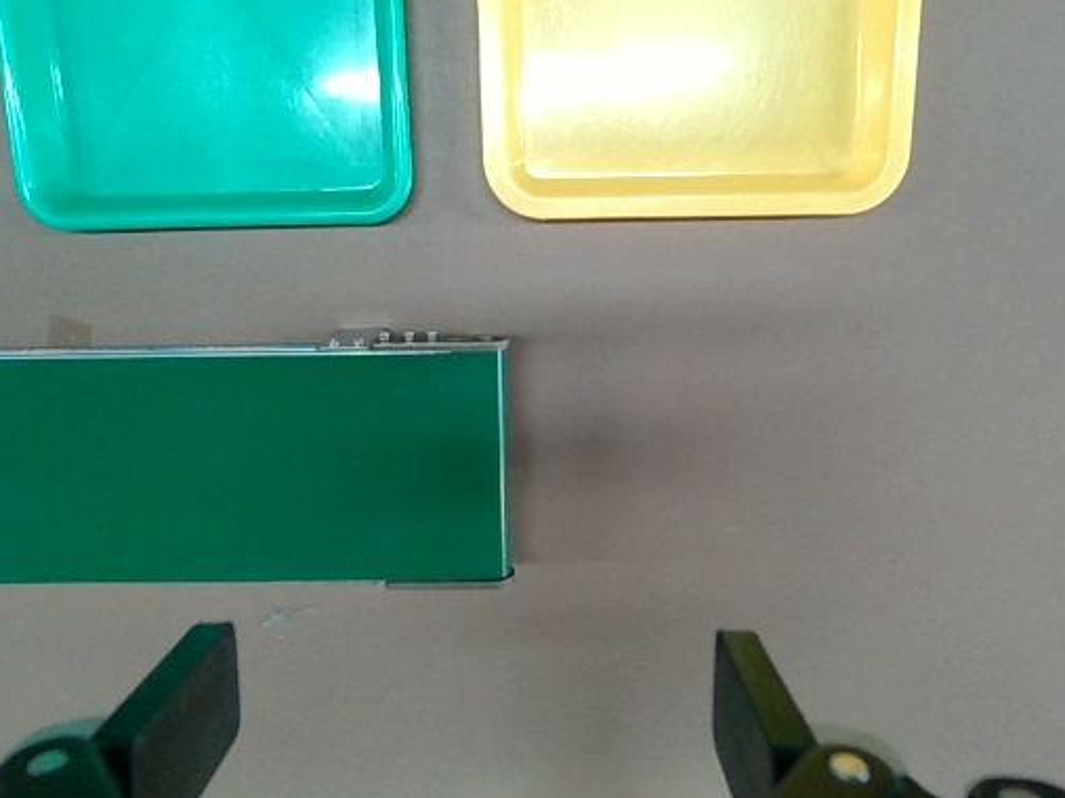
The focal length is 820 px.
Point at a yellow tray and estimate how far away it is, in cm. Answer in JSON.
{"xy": [702, 9], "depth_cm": 50.9}
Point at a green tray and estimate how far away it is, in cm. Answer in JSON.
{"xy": [198, 5], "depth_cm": 51.2}
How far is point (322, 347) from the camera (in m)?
0.491
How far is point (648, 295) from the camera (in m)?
0.549
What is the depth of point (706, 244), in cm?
54.1
